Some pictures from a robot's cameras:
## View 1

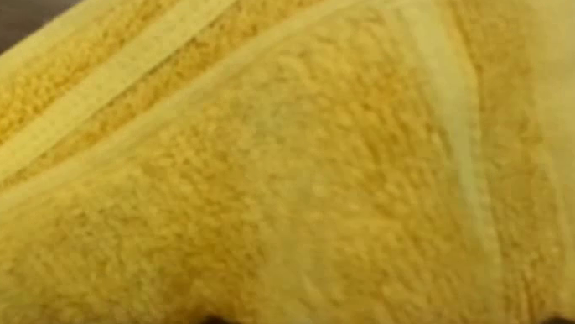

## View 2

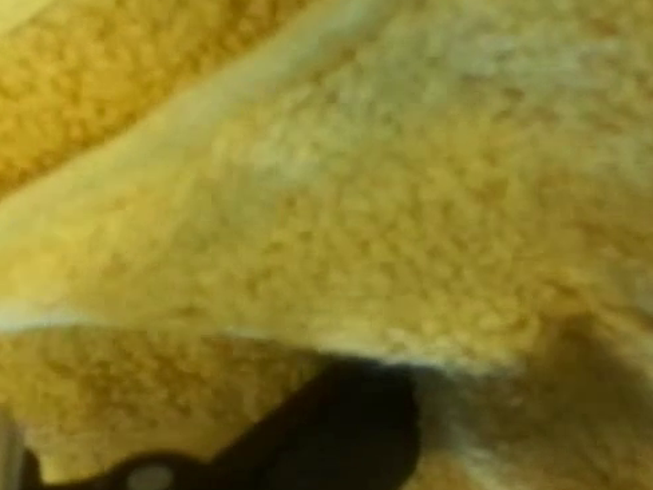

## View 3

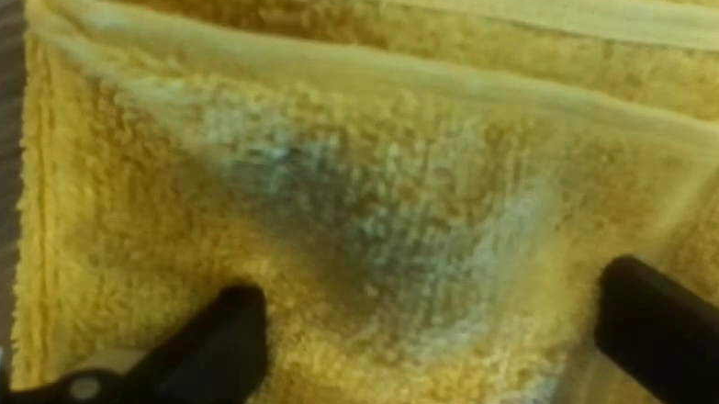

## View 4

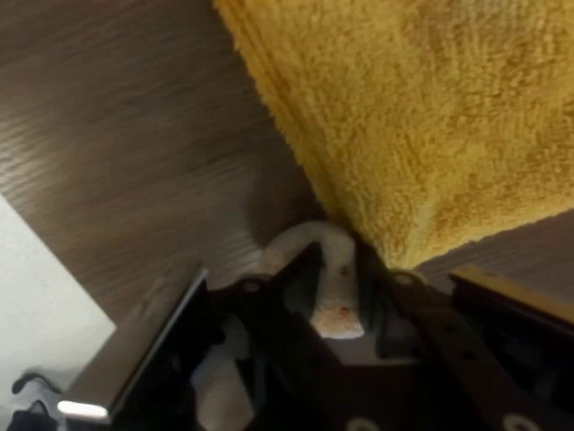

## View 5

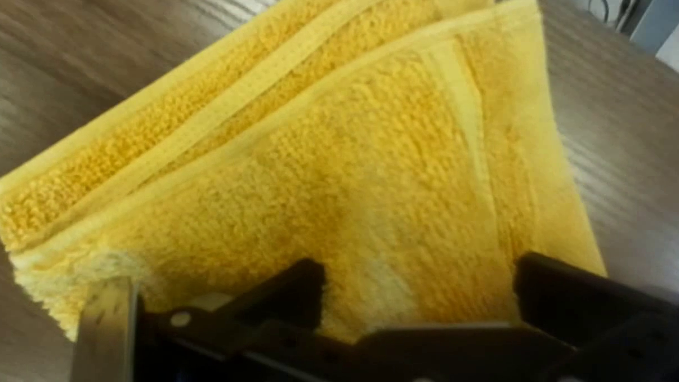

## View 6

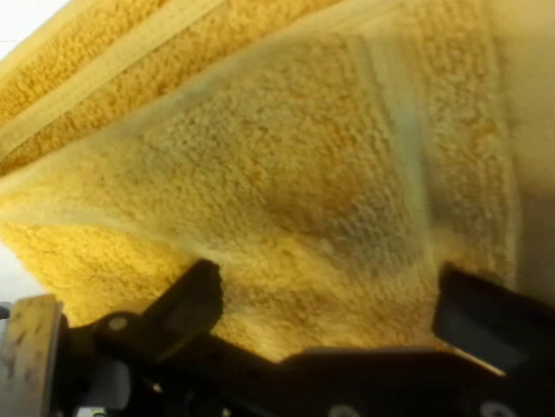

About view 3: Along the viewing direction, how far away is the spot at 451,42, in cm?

13.0

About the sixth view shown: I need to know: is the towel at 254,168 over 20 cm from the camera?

no

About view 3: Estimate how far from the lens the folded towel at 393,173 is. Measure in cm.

12.8

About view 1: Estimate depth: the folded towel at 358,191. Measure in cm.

13.1

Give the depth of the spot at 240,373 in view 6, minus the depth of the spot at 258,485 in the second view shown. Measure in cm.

-2.5

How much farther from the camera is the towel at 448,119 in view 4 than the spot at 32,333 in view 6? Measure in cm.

6.6

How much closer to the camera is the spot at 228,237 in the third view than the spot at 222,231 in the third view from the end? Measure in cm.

4.4

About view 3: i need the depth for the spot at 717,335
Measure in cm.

12.2

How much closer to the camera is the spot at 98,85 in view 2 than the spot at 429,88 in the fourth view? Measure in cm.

3.3

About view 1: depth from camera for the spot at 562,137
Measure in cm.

13.6

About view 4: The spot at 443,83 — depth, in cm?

15.2

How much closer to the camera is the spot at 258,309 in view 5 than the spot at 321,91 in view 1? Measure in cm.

2.2

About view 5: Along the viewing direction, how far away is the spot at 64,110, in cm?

12.9

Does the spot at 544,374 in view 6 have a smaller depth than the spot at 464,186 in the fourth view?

yes

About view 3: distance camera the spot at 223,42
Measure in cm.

11.6

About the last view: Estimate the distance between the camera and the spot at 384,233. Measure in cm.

13.3

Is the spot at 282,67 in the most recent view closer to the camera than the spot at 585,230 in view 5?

yes

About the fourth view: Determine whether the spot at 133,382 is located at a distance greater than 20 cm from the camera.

no

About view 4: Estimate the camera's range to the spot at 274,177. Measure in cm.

16.6

